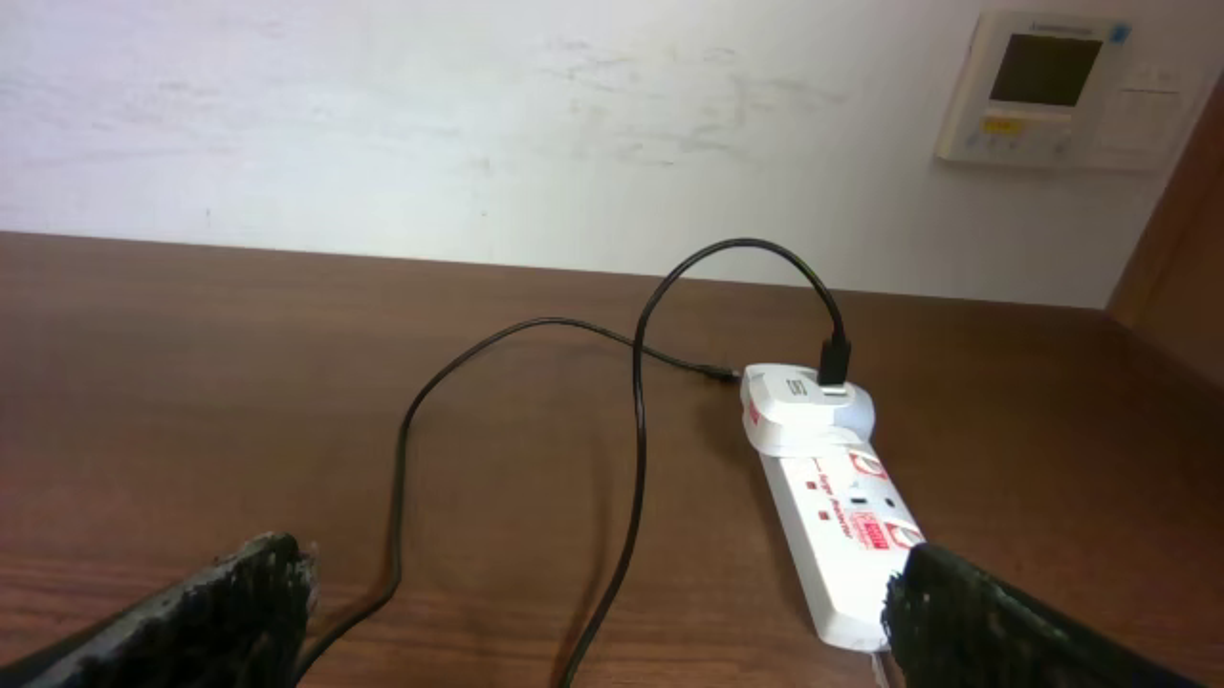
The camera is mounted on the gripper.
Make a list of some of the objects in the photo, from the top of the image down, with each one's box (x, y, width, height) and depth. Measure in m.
white wall thermostat: [937, 10, 195, 156], 0.542 m
black usb cable: [293, 239, 558, 449], 0.352 m
white power strip: [740, 365, 184, 287], 0.309 m

